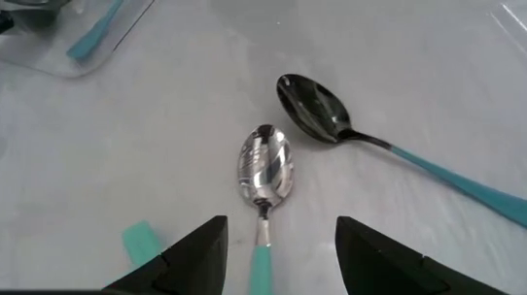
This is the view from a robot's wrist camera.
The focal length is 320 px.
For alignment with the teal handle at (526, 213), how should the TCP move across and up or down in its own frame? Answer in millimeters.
It's 166 millimeters to the right and 36 millimeters down in the gripper's frame.
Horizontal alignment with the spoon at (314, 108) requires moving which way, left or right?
Right, I think.
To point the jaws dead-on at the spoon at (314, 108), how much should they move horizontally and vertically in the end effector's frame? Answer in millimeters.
To center the spoon at (314, 108) on the tool axis, the gripper moves 32 millimeters to the right and 24 millimeters up.
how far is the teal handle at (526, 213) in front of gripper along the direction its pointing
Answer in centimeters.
Approx. 8.4 centimeters.
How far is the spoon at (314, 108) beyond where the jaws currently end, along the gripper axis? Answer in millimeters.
124 millimeters along the approach axis.
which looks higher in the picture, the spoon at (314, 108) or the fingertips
The spoon at (314, 108) is higher in the picture.
